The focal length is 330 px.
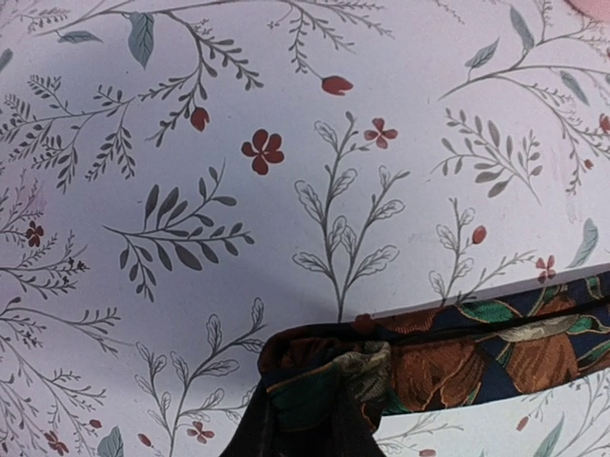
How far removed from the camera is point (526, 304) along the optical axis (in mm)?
107

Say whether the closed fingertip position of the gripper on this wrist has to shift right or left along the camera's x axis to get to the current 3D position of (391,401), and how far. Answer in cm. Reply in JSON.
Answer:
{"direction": "right", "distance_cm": 3.3}

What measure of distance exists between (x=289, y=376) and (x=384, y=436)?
0.07 meters

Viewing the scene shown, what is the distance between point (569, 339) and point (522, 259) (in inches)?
1.69

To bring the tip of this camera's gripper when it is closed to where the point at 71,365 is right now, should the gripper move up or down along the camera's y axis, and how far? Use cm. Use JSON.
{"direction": "down", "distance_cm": 1.9}

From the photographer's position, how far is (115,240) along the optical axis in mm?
125

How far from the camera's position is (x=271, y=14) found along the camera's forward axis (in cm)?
12.4

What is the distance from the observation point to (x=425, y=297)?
0.381ft

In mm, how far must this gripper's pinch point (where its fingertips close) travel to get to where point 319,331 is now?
26

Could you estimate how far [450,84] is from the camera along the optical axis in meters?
0.12

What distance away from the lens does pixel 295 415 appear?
69 mm

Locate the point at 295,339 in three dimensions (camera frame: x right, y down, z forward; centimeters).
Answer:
(-0.2, 4.2, 11.3)

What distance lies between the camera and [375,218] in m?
0.12

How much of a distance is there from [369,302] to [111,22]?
18.8 cm

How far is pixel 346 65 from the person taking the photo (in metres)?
0.12

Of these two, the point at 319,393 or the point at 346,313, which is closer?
the point at 319,393

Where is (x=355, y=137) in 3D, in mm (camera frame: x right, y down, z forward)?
(20, -33, 120)

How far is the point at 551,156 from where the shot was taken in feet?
0.37

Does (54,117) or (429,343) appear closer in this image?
(429,343)

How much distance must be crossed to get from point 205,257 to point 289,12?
0.11m

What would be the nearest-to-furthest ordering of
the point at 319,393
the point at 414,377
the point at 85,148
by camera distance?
1. the point at 319,393
2. the point at 414,377
3. the point at 85,148

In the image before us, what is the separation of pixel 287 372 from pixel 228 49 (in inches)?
4.99

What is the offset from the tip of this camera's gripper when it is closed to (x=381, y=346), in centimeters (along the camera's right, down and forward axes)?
(2.7, -0.9, 1.2)

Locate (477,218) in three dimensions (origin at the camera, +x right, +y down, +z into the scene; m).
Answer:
(0.069, -0.002, 0.116)

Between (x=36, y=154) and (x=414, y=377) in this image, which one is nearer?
(x=414, y=377)

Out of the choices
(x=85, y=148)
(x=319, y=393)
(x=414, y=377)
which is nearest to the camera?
(x=319, y=393)

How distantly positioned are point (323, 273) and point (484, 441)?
0.370ft
